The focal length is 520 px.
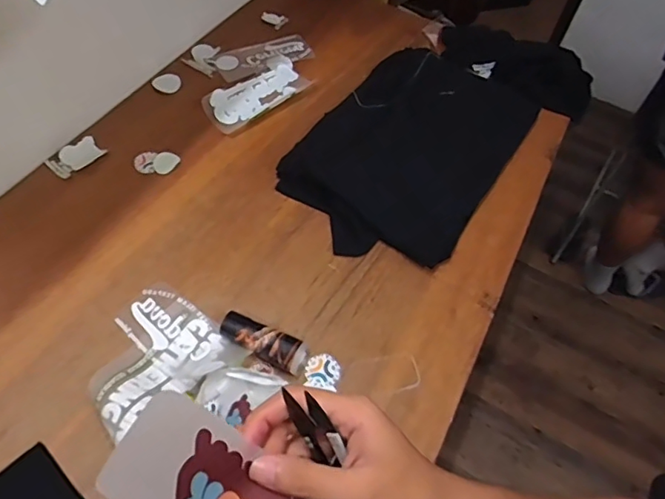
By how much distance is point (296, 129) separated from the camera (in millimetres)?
1122

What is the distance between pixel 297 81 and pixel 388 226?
471 mm

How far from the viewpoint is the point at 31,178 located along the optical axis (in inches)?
40.26

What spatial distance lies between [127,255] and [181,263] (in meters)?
0.098

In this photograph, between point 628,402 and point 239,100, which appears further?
point 628,402

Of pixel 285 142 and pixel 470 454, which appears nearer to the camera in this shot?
pixel 285 142

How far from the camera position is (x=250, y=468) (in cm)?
30.8

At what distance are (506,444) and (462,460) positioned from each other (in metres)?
0.154

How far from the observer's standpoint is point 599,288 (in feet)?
6.320

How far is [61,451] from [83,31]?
2.454 ft

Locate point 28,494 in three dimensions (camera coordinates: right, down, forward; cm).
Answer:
(-40.5, 32.6, 72.5)

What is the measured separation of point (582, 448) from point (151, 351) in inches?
54.94

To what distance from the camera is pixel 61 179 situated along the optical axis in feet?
3.358

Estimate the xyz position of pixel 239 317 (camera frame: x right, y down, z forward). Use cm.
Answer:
(-14.9, 10.8, 85.6)

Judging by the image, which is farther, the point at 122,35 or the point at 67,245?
the point at 122,35

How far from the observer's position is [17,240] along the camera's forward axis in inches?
37.94

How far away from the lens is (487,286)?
3.161ft

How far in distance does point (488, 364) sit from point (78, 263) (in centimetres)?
129.8

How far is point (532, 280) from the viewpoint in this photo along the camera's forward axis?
195.6 centimetres

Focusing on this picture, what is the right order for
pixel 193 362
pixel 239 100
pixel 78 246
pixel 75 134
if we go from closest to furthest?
1. pixel 193 362
2. pixel 78 246
3. pixel 75 134
4. pixel 239 100

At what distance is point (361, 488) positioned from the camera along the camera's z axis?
0.308m

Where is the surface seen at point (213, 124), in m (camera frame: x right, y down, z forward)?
(-0.258, -0.273, 1.126)

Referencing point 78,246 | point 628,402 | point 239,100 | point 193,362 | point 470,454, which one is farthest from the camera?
point 628,402
